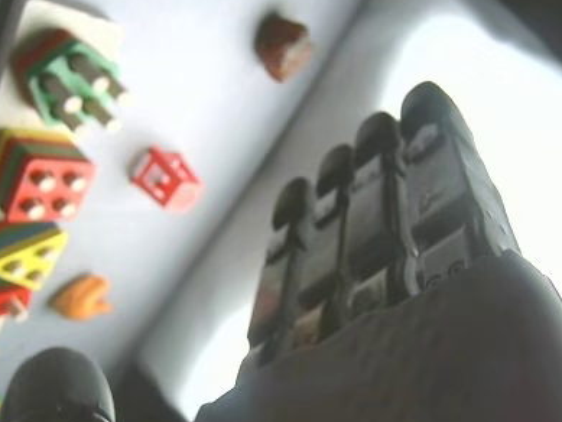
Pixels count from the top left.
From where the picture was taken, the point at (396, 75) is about 527 mm away.
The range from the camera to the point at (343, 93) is 546 mm.
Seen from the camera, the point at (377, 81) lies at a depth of 532 mm.
